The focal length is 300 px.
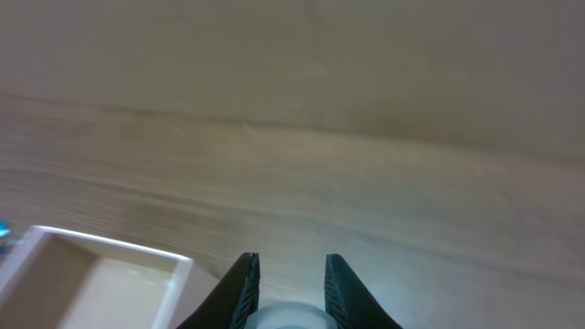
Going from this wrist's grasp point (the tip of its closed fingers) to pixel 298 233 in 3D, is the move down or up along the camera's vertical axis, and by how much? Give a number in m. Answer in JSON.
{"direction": "down", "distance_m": 0.057}

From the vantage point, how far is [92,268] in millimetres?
393

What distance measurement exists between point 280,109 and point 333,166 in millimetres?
121

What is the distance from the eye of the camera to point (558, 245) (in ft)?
1.104

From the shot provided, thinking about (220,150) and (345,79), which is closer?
(345,79)

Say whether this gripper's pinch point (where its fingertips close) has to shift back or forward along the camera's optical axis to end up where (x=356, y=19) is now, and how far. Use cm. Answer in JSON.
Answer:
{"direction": "forward", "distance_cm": 21.8}

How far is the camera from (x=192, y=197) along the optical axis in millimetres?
442

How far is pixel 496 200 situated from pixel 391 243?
0.492 ft

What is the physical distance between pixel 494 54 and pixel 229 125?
38.7 centimetres

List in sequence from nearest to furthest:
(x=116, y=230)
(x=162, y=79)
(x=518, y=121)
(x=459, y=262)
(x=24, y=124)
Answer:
1. (x=459, y=262)
2. (x=518, y=121)
3. (x=116, y=230)
4. (x=162, y=79)
5. (x=24, y=124)

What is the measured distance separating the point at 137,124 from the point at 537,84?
0.604 m

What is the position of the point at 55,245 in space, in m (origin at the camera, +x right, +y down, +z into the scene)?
(-0.265, 0.093, 0.332)

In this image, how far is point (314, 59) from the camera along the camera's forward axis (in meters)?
0.367

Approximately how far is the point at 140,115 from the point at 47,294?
337mm

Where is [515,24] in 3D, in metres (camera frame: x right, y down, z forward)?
(0.214, -0.132, 0.278)

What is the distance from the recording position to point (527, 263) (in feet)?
1.083

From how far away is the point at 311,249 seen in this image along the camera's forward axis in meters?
0.372

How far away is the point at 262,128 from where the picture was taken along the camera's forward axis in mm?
505

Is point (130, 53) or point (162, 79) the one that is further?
point (162, 79)

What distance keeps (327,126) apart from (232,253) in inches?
9.21

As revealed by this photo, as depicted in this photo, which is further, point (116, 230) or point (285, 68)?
point (116, 230)

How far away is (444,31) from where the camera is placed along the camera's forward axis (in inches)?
11.81

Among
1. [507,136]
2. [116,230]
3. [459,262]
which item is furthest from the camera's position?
[116,230]

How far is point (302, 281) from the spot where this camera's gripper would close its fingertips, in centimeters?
27.8

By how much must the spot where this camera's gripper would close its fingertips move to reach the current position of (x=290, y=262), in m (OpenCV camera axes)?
(0.001, 0.088, 0.272)

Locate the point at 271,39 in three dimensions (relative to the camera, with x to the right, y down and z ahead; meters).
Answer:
(-0.022, -0.149, 0.358)

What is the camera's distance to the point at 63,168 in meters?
0.513
